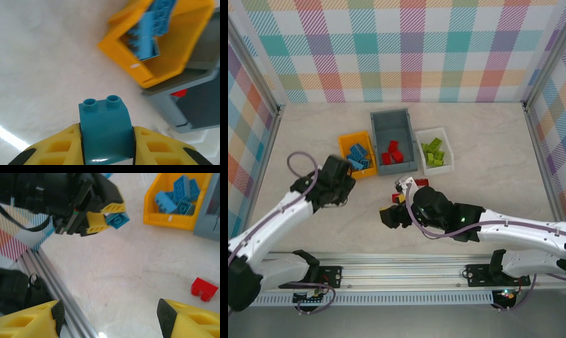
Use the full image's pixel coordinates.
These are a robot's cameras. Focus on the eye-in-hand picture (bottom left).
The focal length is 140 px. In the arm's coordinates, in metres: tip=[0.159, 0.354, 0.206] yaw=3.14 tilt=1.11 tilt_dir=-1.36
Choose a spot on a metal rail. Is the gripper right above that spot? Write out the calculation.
Metal rail: at (65, 296)
Going straight down, the gripper lands at: (154, 332)
Error right in the image: about -0.217 m
Error up in the image: about 0.095 m
Image right, in the arm's axes = (cos(yaw), sin(yaw)) = (cos(3.14), sin(3.14)) = (-1.000, 0.002)
Image up, in the arm's axes = (-sin(yaw), cos(yaw)) = (-0.002, -1.000)
Move = error right * image right + error up * image up = -0.217 * (-1.000, 0.002) + 0.095 * (-0.002, -1.000) = (0.217, -0.095) m
New position = tip + move = (0.159, 0.354) + (0.217, -0.095) = (0.376, 0.259) m
Distance to move = sqrt(0.217^2 + (-0.095)^2) = 0.237 m
Lined up (within 0.02 m)? 0.237 >= 0.02, so no
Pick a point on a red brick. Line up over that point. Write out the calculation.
Red brick: at (204, 289)
Going straight down, the gripper lands at: (154, 332)
Error right in the image: about 0.095 m
Error up in the image: about 0.054 m
Image right, in the arm's axes = (cos(yaw), sin(yaw)) = (cos(3.14), sin(3.14)) = (-1.000, 0.002)
Image up, in the arm's axes = (-sin(yaw), cos(yaw)) = (-0.002, -1.000)
Move = error right * image right + error up * image up = 0.095 * (-1.000, 0.002) + 0.054 * (-0.002, -1.000) = (-0.095, -0.054) m
New position = tip + move = (0.159, 0.354) + (-0.095, -0.054) = (0.064, 0.300) m
Distance to move = sqrt((-0.095)^2 + (-0.054)^2) = 0.109 m
Lined up to begin with (within 0.02 m)? 0.109 >= 0.02, so no
